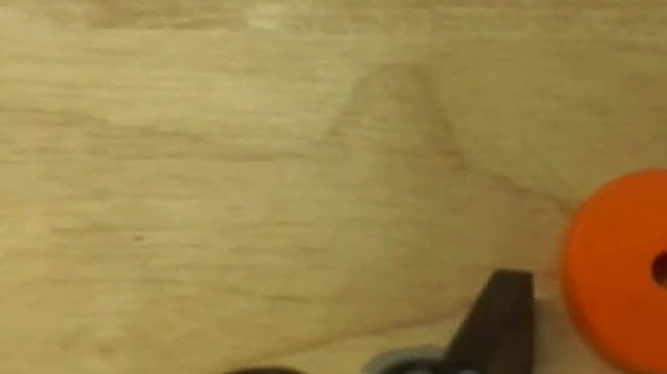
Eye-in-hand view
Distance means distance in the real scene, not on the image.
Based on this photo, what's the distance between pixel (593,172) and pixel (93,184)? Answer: Approx. 9.2 cm.
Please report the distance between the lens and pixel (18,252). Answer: Approx. 17.6 cm.
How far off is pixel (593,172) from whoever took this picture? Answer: Approx. 16.4 cm.
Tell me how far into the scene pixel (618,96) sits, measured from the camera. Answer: Approx. 16.6 cm.
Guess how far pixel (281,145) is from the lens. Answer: Approx. 17.3 cm.
